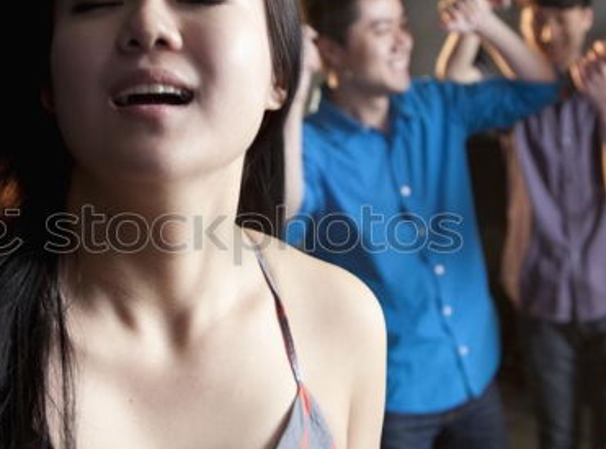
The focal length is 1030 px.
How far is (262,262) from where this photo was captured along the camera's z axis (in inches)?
39.4

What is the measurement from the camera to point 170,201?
33.2 inches

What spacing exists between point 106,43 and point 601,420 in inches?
85.5

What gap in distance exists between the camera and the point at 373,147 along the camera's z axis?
220cm

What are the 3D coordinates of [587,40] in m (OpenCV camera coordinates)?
(1.33, -0.87, 5.00)

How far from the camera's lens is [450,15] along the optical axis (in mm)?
2450

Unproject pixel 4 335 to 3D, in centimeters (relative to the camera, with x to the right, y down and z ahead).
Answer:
(-25, 9, 84)

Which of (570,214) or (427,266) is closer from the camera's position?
(427,266)

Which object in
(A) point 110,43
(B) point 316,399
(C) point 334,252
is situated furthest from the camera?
(C) point 334,252

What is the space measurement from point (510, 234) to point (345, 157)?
2.75ft

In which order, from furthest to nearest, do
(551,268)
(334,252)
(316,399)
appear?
1. (551,268)
2. (334,252)
3. (316,399)

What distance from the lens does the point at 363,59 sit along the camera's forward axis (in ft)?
7.19

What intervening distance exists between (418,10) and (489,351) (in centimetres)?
312

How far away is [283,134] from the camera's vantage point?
42.2 inches

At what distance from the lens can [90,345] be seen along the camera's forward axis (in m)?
0.87

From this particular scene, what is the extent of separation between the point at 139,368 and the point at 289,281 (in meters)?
0.19

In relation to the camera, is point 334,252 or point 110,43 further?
point 334,252

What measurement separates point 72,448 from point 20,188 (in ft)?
0.92

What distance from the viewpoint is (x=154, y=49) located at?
0.79m

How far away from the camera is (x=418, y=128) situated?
7.37 ft

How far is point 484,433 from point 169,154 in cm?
152

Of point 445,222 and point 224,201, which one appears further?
point 445,222

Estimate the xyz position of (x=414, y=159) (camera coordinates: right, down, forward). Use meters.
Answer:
(0.23, -0.14, 2.22)
